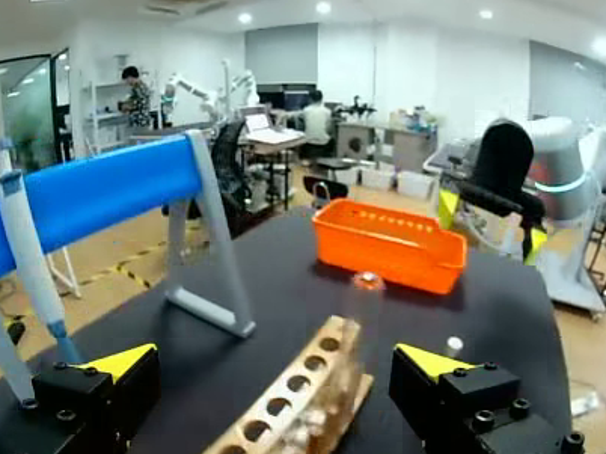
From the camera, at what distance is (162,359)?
0.36 meters

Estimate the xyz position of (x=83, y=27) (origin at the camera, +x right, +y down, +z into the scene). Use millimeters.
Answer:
(-2964, -2833, 3026)

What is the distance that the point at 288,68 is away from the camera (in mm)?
5583

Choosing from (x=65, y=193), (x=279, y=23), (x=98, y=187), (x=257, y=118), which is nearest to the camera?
(x=65, y=193)

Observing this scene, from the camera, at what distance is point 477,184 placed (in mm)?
344

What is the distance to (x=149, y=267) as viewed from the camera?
1989 mm

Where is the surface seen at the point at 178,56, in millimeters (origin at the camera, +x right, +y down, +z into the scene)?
(-2036, -2910, 4569)

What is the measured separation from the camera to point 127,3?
2.99 m

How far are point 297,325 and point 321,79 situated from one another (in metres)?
5.64

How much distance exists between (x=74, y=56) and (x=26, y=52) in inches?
53.29

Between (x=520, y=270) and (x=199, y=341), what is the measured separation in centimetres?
68.6

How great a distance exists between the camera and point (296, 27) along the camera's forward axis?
5.17 meters

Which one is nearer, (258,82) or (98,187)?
(98,187)

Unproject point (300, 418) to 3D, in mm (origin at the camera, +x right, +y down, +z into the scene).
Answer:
(1, 159, 234)

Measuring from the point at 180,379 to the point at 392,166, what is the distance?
3.82m

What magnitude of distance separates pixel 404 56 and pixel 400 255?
4969mm

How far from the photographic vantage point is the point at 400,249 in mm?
532

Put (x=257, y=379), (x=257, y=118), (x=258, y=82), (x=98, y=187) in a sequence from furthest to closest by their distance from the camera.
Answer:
(x=258, y=82) > (x=257, y=118) > (x=257, y=379) > (x=98, y=187)

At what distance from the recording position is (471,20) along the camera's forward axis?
3467 millimetres

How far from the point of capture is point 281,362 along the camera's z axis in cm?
38.4

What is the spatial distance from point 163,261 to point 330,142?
10.569ft

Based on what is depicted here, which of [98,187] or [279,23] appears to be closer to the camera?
[98,187]
